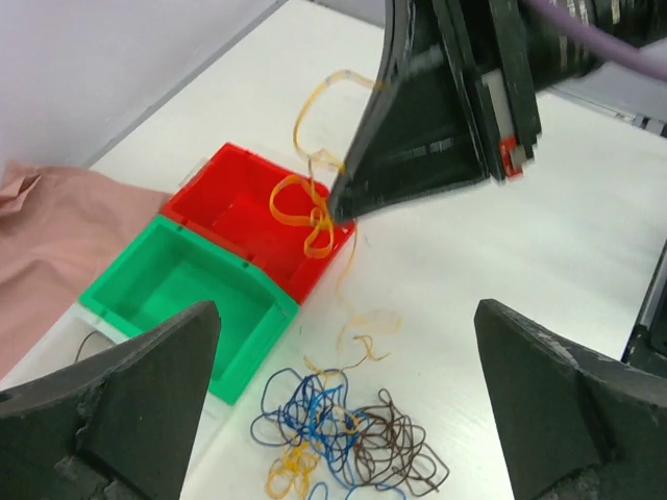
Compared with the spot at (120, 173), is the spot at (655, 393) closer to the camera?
yes

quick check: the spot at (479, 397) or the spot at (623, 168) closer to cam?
spot at (479, 397)

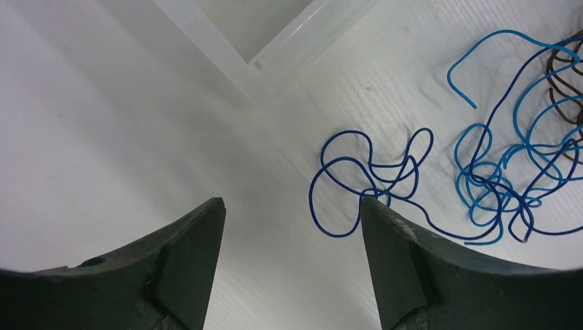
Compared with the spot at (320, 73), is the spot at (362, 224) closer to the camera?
yes

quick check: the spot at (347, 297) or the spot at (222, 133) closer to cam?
spot at (222, 133)

